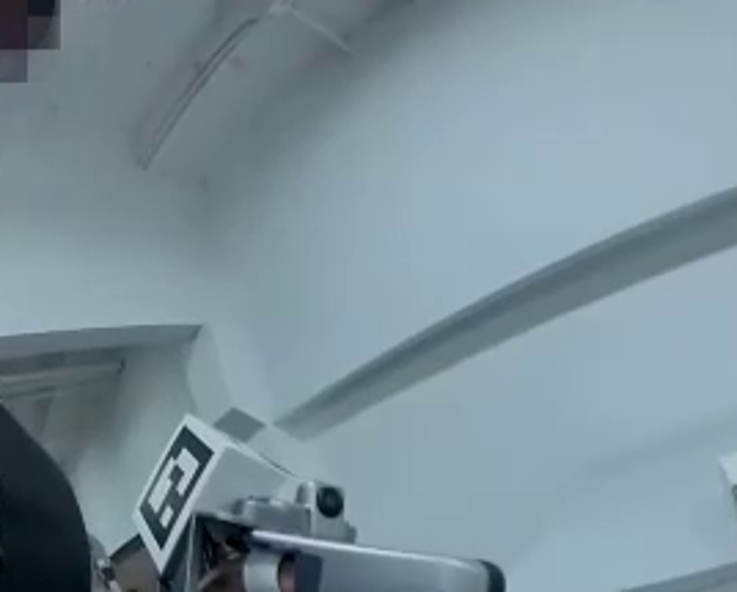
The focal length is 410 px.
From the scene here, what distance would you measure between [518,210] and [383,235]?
0.617 meters

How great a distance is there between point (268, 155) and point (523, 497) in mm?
2247

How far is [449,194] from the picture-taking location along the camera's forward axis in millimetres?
1731

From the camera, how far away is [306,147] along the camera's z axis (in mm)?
2350

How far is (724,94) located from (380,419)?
1.954m

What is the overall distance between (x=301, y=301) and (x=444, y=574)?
2.148m

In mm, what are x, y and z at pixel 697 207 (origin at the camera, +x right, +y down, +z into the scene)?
(1021, -379, 1137)

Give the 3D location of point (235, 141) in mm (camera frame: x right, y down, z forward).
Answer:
(-832, -939, 2797)

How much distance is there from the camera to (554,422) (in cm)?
144.1

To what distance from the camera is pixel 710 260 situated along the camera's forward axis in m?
1.147

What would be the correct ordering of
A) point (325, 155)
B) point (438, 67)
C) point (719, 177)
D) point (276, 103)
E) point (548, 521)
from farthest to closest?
1. point (276, 103)
2. point (325, 155)
3. point (438, 67)
4. point (548, 521)
5. point (719, 177)

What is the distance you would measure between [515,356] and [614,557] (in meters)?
1.183

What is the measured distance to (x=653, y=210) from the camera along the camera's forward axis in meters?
1.195

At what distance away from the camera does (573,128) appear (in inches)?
56.35

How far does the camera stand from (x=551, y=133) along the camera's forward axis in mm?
1485

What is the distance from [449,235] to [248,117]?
5.195 feet

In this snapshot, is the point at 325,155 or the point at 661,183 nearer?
the point at 661,183

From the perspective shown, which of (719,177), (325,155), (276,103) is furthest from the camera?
(276,103)

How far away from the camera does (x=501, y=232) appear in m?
1.553

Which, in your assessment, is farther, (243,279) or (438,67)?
(243,279)

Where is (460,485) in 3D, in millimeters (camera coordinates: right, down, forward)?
(363, 821, 1690)

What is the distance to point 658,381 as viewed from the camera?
3.932 feet

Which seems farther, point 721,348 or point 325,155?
point 325,155
